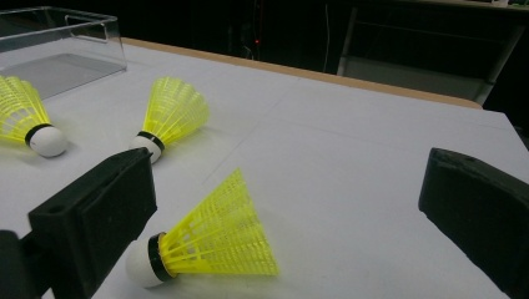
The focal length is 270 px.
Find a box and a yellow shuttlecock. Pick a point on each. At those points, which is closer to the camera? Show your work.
Box: pixel (61, 47), depth ≈ 33.4 cm
Yellow shuttlecock: pixel (177, 115), depth ≈ 25.0 cm
Depths: 25.0 < 33.4
Closer: yellow shuttlecock
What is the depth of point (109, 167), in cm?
7.3
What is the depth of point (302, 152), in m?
0.271
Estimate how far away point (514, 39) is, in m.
1.223
